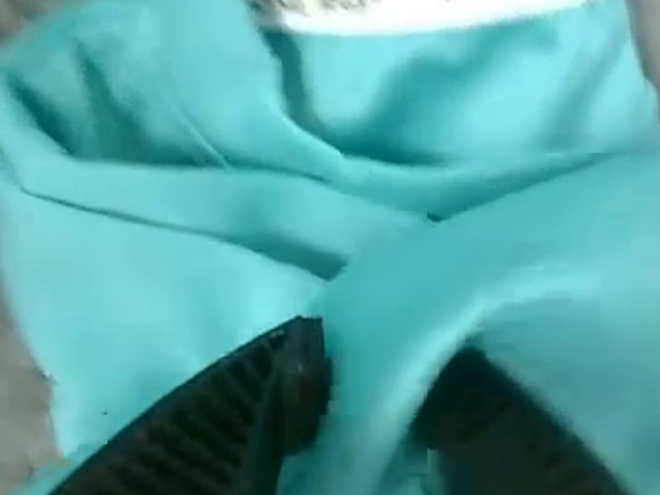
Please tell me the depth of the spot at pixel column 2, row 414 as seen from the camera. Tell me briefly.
Close to 7.3 inches.

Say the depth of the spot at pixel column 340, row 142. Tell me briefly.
Close to 5.8 inches.

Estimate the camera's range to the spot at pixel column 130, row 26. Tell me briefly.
It's about 5.8 inches away.

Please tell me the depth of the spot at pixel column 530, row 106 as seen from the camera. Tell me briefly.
The camera is 5.6 inches from the spot at pixel column 530, row 106.

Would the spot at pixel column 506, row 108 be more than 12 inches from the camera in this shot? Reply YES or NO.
NO

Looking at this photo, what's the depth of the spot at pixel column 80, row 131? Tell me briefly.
Its depth is about 5.7 inches.

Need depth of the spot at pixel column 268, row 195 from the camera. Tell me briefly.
Roughly 5.8 inches from the viewpoint.

